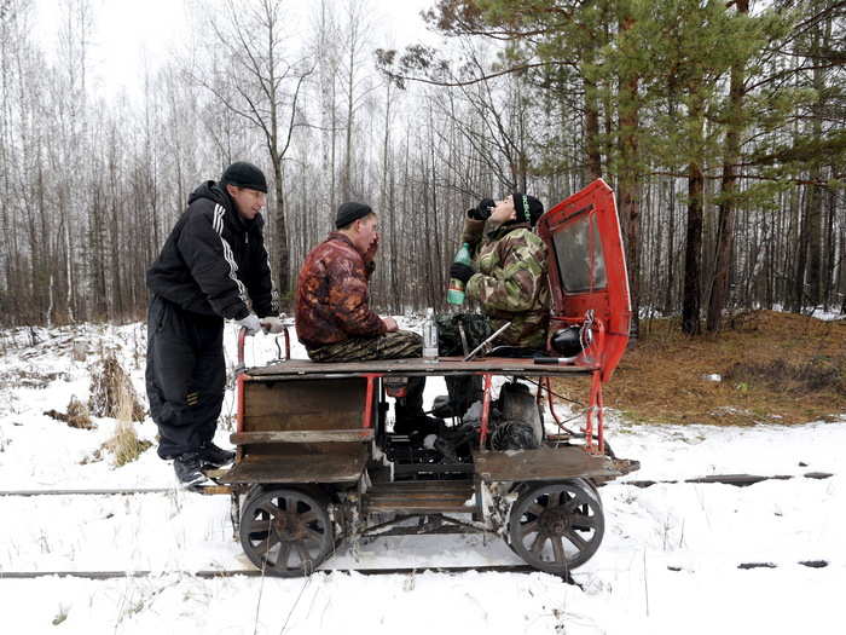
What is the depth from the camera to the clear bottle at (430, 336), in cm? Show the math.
Opposite edges: (429, 307), (430, 359)
Physical size parallel to the image plane ≈ 37.6 cm
Apparent size = √((430 − 429)² + (359 − 307)²) = 52 px
Focal length ≈ 500 px
Depth = focal length × physical size ÷ apparent size = 500 × 37.6 ÷ 52 = 361.5 cm
